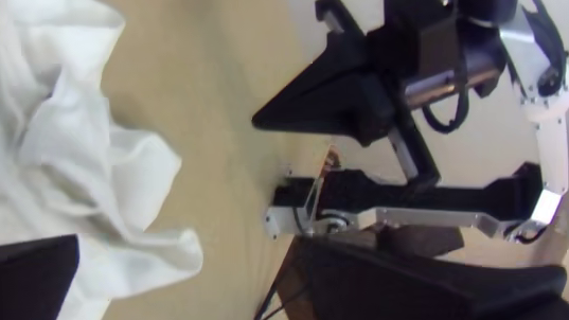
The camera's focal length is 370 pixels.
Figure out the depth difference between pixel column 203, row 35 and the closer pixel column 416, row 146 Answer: about 17.6 cm
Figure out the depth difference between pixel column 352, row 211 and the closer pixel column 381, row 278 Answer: about 41.5 cm
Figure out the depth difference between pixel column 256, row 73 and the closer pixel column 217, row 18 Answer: about 8.4 cm
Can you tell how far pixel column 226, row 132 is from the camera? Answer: about 43.8 cm
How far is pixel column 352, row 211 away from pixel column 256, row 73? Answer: about 23.2 cm
